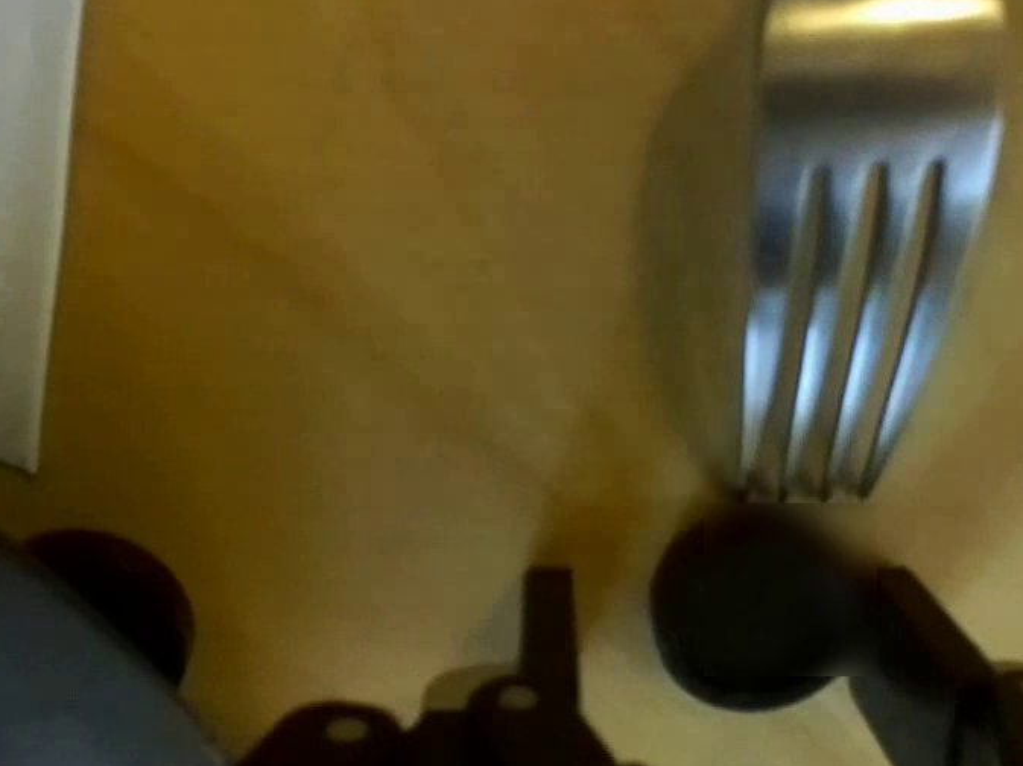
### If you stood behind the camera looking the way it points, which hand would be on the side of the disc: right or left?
right

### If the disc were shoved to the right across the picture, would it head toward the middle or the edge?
the edge

